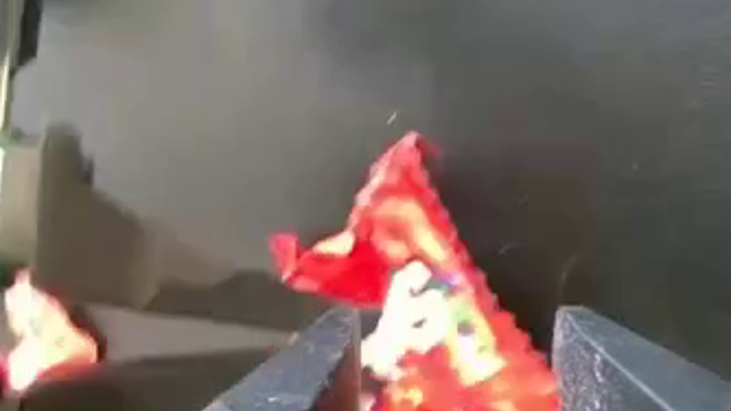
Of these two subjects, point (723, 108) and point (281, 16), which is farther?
point (281, 16)

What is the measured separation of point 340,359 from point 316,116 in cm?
9.8

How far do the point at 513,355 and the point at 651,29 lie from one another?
60 millimetres

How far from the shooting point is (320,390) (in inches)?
2.97

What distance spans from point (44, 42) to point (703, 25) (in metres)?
0.273

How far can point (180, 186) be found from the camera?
227mm

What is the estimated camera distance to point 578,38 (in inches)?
4.64

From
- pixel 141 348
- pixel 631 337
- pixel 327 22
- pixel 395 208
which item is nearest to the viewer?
pixel 631 337

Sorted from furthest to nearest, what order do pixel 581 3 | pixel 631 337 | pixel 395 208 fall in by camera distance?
pixel 395 208 > pixel 581 3 > pixel 631 337

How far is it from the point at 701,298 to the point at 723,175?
0.019 m

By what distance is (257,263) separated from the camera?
199mm

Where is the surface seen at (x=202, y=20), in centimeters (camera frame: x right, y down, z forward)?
(-4.7, -5.3, 20.7)

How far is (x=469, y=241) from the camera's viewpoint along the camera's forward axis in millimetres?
141

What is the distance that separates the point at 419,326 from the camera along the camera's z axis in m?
0.133

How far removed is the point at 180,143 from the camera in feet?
0.734

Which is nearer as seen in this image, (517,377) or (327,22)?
(517,377)

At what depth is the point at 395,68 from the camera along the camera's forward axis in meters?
0.151

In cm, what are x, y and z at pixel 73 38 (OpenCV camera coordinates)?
(-11.2, -6.4, 27.8)

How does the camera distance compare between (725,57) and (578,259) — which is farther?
(578,259)

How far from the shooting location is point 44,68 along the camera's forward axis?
30.4 cm

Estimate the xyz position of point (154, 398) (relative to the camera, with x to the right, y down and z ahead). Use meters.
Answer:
(-0.039, 0.036, 0.132)

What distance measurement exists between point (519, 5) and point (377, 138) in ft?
0.149
